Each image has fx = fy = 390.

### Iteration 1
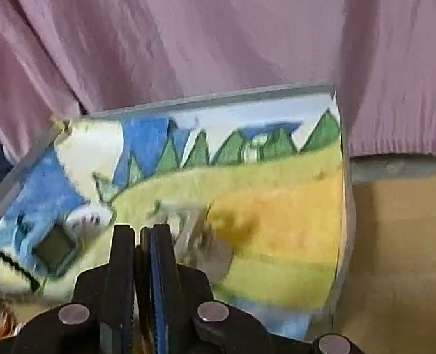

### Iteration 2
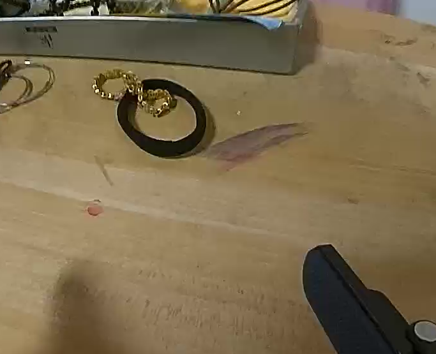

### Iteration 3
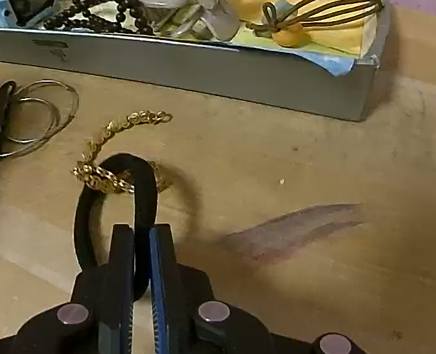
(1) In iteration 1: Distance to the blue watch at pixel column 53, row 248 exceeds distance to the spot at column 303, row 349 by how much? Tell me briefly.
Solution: 21.2 centimeters, approximately.
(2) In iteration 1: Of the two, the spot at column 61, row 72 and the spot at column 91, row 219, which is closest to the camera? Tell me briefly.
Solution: The spot at column 91, row 219 is nearer the lens.
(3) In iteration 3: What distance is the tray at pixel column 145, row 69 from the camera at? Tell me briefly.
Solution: About 19.0 centimeters from the camera.
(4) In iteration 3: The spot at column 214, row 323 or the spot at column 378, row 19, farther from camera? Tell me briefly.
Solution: That's the spot at column 378, row 19.
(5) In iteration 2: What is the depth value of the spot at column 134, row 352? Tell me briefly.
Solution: Roughly 12.4 centimeters.
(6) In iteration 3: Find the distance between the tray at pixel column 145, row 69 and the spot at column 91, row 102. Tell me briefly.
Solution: Straight line: 3.5 centimeters.
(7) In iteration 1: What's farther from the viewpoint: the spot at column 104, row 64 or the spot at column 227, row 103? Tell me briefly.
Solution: I'd go with the spot at column 104, row 64.
